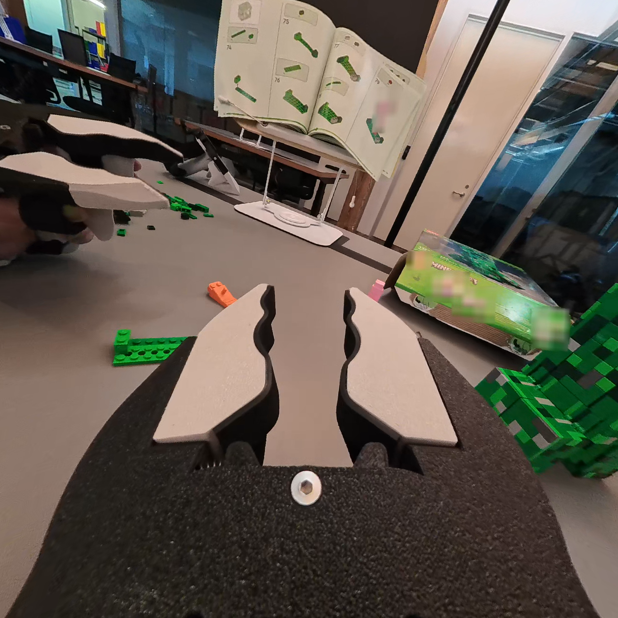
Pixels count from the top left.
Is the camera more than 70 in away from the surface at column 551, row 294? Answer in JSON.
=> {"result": true}
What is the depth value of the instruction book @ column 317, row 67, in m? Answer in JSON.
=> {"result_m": 0.445}
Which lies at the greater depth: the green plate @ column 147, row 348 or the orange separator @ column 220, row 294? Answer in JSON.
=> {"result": "orange separator"}
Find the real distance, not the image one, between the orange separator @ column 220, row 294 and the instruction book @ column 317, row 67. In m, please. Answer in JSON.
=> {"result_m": 0.448}
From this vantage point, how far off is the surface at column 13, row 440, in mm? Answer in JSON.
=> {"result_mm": 130}
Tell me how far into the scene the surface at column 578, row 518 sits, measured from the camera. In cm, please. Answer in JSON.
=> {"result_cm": 18.8}
